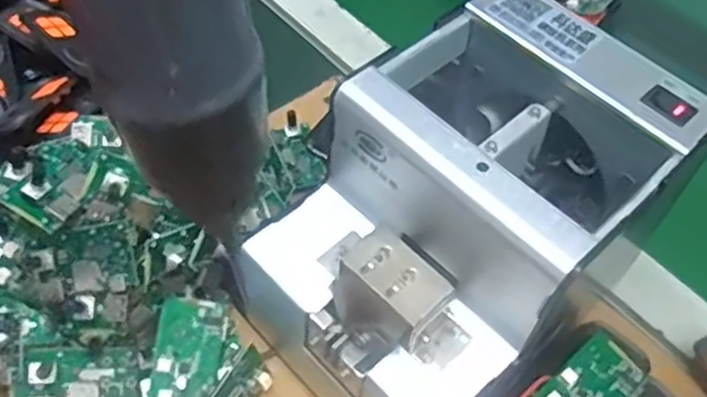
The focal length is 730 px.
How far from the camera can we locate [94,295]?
35.2 cm

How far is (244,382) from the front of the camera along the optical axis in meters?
0.356

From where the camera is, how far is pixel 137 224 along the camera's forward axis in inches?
14.44

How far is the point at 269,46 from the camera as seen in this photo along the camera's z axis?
24.50 inches

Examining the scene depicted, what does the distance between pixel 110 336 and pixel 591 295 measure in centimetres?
25.7

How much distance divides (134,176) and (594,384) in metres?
0.243

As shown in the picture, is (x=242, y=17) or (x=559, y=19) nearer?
(x=242, y=17)

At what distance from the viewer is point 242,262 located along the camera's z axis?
1.239 ft

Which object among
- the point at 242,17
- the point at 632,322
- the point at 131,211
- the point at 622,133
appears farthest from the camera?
the point at 632,322

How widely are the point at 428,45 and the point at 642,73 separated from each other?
95mm

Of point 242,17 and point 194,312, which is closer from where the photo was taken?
point 242,17

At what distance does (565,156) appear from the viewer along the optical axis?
1.143 ft

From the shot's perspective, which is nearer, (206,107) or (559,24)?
(206,107)

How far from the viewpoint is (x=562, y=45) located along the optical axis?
32.5cm

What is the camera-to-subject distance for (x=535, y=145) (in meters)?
0.333

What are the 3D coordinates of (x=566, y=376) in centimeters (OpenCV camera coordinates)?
(9.8, 8.2, 33.6)

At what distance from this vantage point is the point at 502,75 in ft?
1.201

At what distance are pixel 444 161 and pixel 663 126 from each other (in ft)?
0.323

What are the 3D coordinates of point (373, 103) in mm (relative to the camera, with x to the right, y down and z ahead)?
(9, -39, 299)

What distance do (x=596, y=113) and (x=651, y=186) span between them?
0.186ft

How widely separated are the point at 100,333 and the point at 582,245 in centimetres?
23.0

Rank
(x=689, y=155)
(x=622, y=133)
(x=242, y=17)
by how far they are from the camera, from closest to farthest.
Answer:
(x=242, y=17), (x=689, y=155), (x=622, y=133)

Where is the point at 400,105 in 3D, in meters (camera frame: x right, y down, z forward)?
(0.019, -0.038, 0.297)
